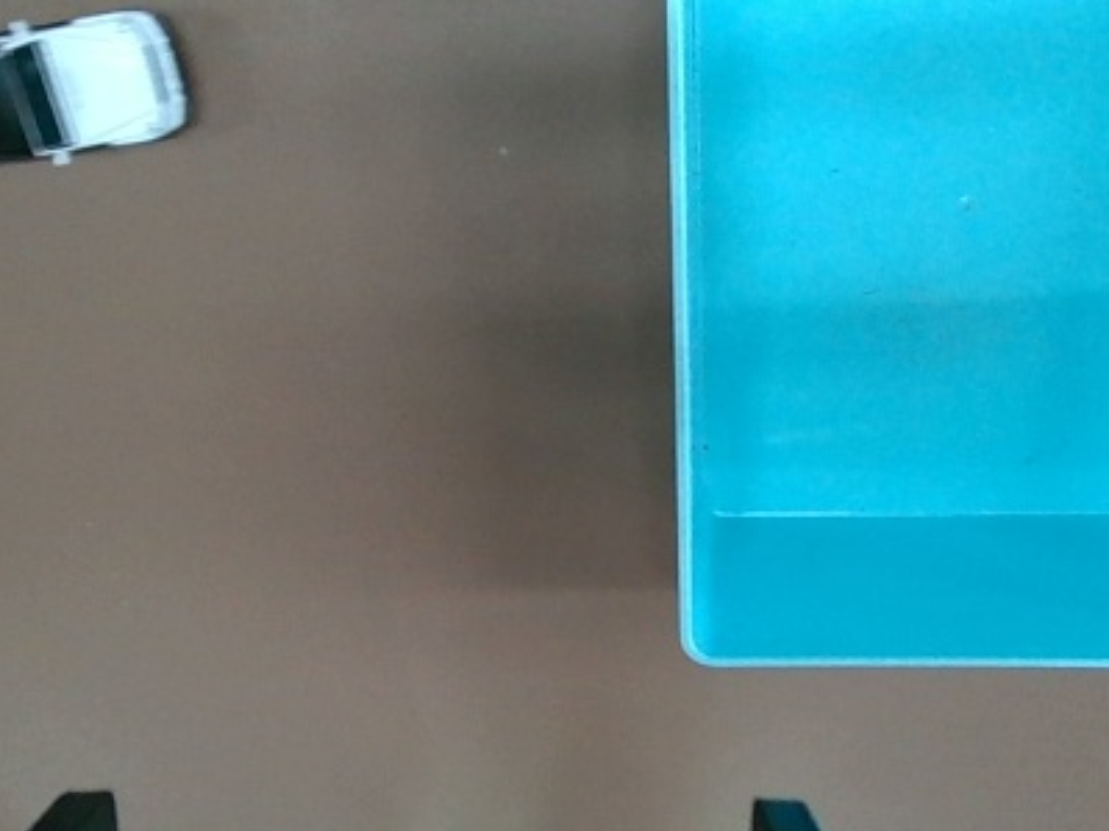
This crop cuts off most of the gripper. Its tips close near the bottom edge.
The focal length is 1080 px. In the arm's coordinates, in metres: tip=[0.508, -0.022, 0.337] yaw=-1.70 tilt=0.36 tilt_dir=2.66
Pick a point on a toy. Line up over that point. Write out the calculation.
Toy: pixel (23, 90)
Spot straight below the gripper: (582, 233)
Gap right in the picture ≈ -0.226 m
Gap up in the picture ≈ 0.063 m
Picture right, in the arm's axes = (cos(yaw), sin(yaw)) = (cos(-1.70), sin(-1.70)) = (-0.129, -0.992)
Picture up, in the arm's axes = (-sin(yaw), cos(yaw)) = (0.992, -0.129)
Move = gap right × picture right + gap up × picture up = -0.226 × (-0.129, -0.992) + 0.063 × (0.992, -0.129) = (0.092, 0.216) m
Target = tip + move = (0.508, -0.022) + (0.092, 0.216) = (0.600, 0.194) m
Length of the move = √(0.092² + 0.216²) = 0.235 m
Lined up already (within 0.02 m)? 0.235 ≥ 0.02, so no
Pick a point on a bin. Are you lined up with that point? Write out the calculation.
Bin: pixel (957, 598)
Spot straight below the gripper: (582, 233)
Gap right in the picture ≈ 0.166 m
Gap up in the picture ≈ -0.136 m
Picture right, in the arm's axes = (cos(yaw), sin(yaw)) = (cos(-1.70), sin(-1.70)) = (-0.129, -0.992)
Picture up, in the arm's axes = (-sin(yaw), cos(yaw)) = (0.992, -0.129)
Move = gap right × picture right + gap up × picture up = 0.166 × (-0.129, -0.992) + (-0.136) × (0.992, -0.129) = (-0.156, -0.147) m
Target = tip + move = (0.508, -0.022) + (-0.156, -0.147) = (0.352, -0.169) m
Length of the move = √((-0.156)² + (-0.147)²) = 0.214 m
Lined up (within 0.02 m)? 0.214 ≥ 0.02, so no
